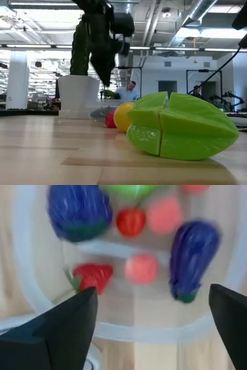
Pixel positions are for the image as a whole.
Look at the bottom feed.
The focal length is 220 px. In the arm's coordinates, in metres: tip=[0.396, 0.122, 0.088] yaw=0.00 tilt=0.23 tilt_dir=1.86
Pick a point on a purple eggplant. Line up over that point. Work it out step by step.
Purple eggplant: pixel (192, 258)
Spot straight below the gripper: (151, 271)
Gap right in the image ≈ 0.031 m
Gap up in the image ≈ 0.011 m
Image right, in the arm's axes = (cos(yaw), sin(yaw)) = (cos(0.00), sin(0.00)) = (1.000, 0.000)
Image up, in the arm's axes = (-sin(yaw), cos(yaw)) = (0.000, 1.000)
Move = gap right × image right + gap up × image up = 0.031 × (1.000, 0.000) + 0.011 × (0.000, 1.000) = (0.031, 0.011) m
Goal = tip + move = (0.396, 0.122) + (0.031, 0.011) = (0.427, 0.133) m
Distance to move = √(0.031² + 0.011²) = 0.033 m
Lined up before the move (within 0.02 m)? 0.033 ≥ 0.02, so no
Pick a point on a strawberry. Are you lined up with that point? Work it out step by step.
Strawberry: pixel (92, 276)
Spot straight below the gripper: (151, 271)
Gap right in the image ≈ -0.047 m
Gap up in the image ≈ -0.004 m
Image right, in the arm's axes = (cos(yaw), sin(yaw)) = (cos(0.00), sin(0.00)) = (1.000, 0.000)
Image up, in the arm's axes = (-sin(yaw), cos(yaw)) = (0.000, 1.000)
Move = gap right × image right + gap up × image up = -0.047 × (1.000, 0.000) + (-0.004) × (0.000, 1.000) = (-0.047, -0.004) m
Goal = tip + move = (0.396, 0.122) + (-0.047, -0.004) = (0.349, 0.118) m
Distance to move = √((-0.047)² + (-0.004)²) = 0.047 m
Lined up (within 0.02 m)? 0.047 ≥ 0.02, so no
